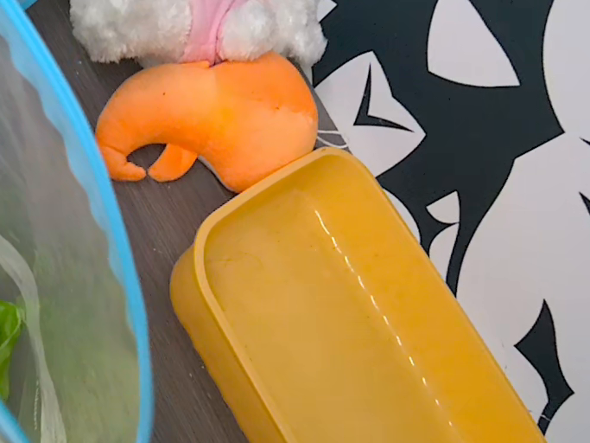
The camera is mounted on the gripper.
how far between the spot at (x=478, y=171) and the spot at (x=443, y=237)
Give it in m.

0.08 m.

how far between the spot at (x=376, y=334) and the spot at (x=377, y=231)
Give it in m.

0.09 m.

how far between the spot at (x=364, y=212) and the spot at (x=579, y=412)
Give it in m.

0.29 m.

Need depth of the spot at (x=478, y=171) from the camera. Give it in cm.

67 cm.

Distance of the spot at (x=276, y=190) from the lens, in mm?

539 mm.

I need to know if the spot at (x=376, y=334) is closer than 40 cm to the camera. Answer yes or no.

No.

